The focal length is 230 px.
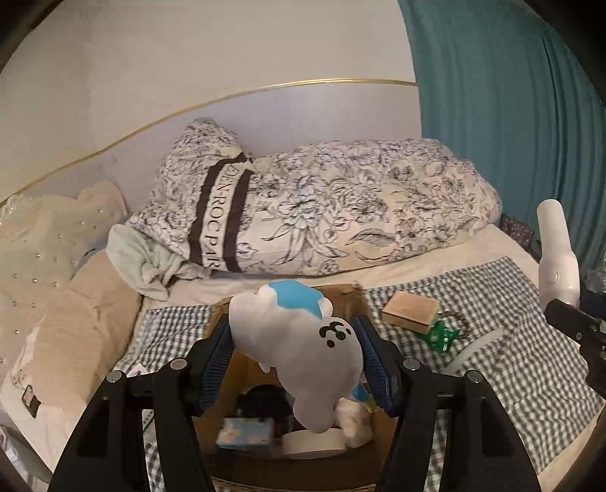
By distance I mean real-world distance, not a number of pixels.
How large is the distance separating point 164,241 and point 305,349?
59.9 centimetres

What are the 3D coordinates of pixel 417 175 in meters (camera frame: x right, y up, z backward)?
(0.419, 0.286, -0.674)

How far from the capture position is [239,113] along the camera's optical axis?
1.033 meters

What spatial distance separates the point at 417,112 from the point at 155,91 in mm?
1501

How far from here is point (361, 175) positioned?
69.4 cm

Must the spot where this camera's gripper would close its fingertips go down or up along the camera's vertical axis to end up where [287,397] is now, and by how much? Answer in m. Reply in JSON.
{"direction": "down", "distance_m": 0.158}

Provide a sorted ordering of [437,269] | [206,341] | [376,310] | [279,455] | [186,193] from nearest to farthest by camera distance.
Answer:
[206,341] → [279,455] → [376,310] → [437,269] → [186,193]

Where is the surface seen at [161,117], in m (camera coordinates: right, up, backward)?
(-0.780, 0.835, -1.023)

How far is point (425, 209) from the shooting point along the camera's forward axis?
57.8 cm

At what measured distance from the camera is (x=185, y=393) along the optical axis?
64mm

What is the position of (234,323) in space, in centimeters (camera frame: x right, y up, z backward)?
(-2.5, -2.7, -9.3)

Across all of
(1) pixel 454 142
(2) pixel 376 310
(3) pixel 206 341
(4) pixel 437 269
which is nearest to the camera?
(3) pixel 206 341

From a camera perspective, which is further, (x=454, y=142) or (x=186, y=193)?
(x=454, y=142)

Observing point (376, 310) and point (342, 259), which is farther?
point (342, 259)

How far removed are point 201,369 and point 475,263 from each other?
693 millimetres

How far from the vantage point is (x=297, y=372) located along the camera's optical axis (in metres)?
0.081

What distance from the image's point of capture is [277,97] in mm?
985

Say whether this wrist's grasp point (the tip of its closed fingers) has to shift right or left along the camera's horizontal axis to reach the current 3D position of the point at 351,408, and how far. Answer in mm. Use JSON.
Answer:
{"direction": "right", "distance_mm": 80}

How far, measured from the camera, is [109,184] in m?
1.170

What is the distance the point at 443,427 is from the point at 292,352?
34.7cm

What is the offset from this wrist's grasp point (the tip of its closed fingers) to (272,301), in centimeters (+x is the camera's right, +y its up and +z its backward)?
(-0.9, 1.8, 3.6)

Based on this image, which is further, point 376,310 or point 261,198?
point 261,198

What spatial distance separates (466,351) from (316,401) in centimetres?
42.2

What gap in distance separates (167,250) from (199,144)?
0.432m

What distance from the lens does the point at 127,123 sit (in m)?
1.012

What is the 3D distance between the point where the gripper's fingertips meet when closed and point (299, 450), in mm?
198

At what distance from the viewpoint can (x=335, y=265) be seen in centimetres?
56.5
